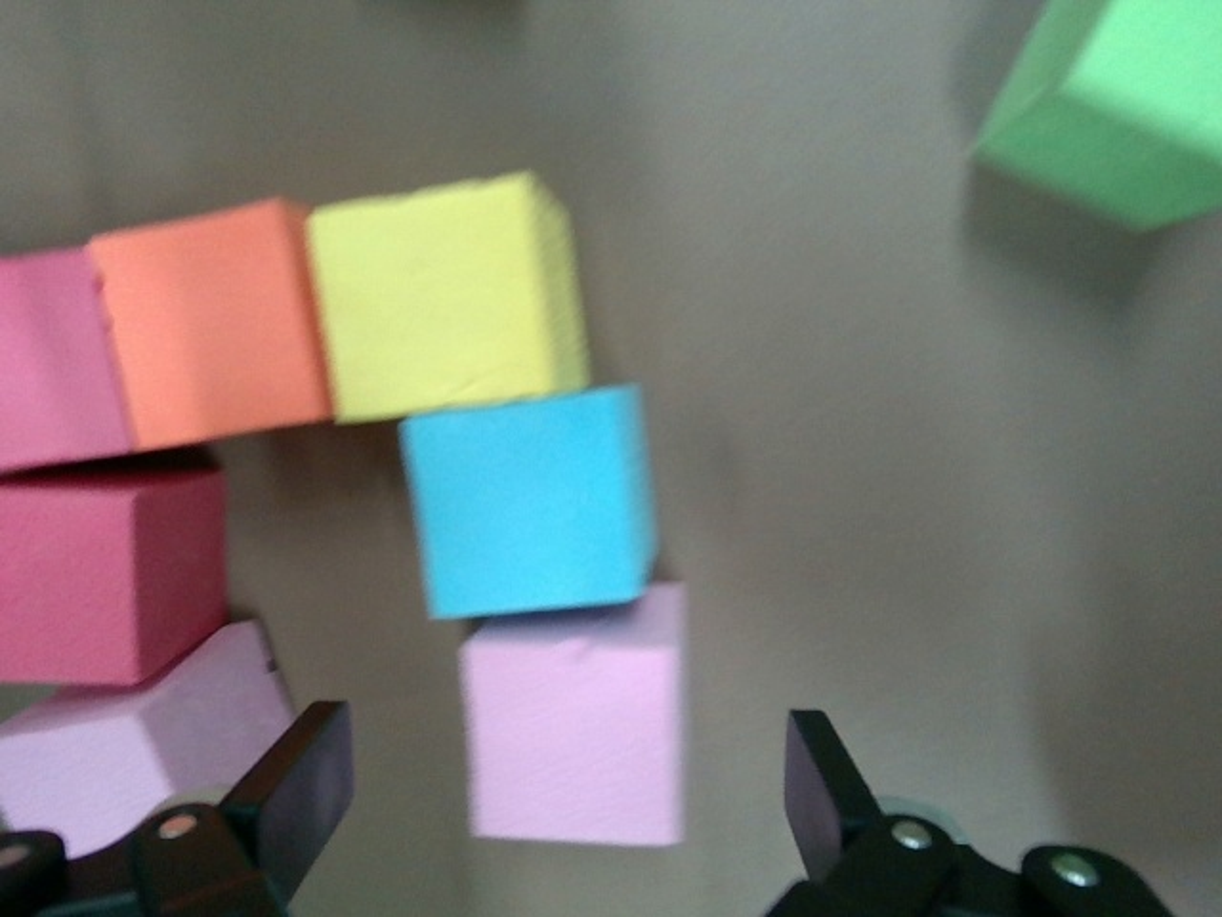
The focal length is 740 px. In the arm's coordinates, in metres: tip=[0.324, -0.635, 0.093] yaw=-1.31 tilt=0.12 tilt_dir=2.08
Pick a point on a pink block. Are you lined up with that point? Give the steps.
Pink block: pixel (569, 692)
Going straight down, the gripper lands at: (594, 681)
Error right in the picture: about -0.007 m
Error up in the picture: about -0.003 m
Picture right, in the arm's axes = (cos(yaw), sin(yaw)) = (cos(-1.31), sin(-1.31)) = (0.258, -0.966)
Picture up, in the arm's axes = (-sin(yaw), cos(yaw)) = (0.966, 0.258)
Move = error right * picture right + error up * picture up = -0.007 * (0.258, -0.966) + (-0.003) * (0.966, 0.258) = (-0.005, 0.006) m
Goal = tip + move = (0.324, -0.635) + (-0.005, 0.006) = (0.319, -0.629) m
Distance to move = sqrt((-0.005)^2 + 0.006^2) = 0.008 m
Lined up (within 0.02 m)? 0.008 < 0.02, so yes
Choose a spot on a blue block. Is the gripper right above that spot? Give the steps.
Blue block: pixel (531, 491)
Going straight down, the gripper lands at: (594, 681)
Error right in the picture: about -0.017 m
Error up in the picture: about 0.051 m
Picture right, in the arm's axes = (cos(yaw), sin(yaw)) = (cos(-1.31), sin(-1.31)) = (0.258, -0.966)
Picture up, in the arm's axes = (-sin(yaw), cos(yaw)) = (0.966, 0.258)
Move = error right * picture right + error up * picture up = -0.017 * (0.258, -0.966) + 0.051 * (0.966, 0.258) = (0.045, 0.030) m
Goal = tip + move = (0.324, -0.635) + (0.045, 0.030) = (0.369, -0.605) m
Distance to move = sqrt(0.045^2 + 0.030^2) = 0.054 m
Lined up (within 0.02 m)? 0.054 >= 0.02, so no
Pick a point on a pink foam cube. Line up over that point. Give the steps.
Pink foam cube: pixel (62, 392)
Going straight down, the gripper lands at: (594, 681)
Error right in the picture: about -0.157 m
Error up in the picture: about 0.081 m
Picture right, in the arm's axes = (cos(yaw), sin(yaw)) = (cos(-1.31), sin(-1.31)) = (0.258, -0.966)
Picture up, in the arm's axes = (-sin(yaw), cos(yaw)) = (0.966, 0.258)
Move = error right * picture right + error up * picture up = -0.157 * (0.258, -0.966) + 0.081 * (0.966, 0.258) = (0.038, 0.173) m
Goal = tip + move = (0.324, -0.635) + (0.038, 0.173) = (0.362, -0.462) m
Distance to move = sqrt(0.038^2 + 0.173^2) = 0.177 m
Already lined up (within 0.02 m)? 0.177 >= 0.02, so no
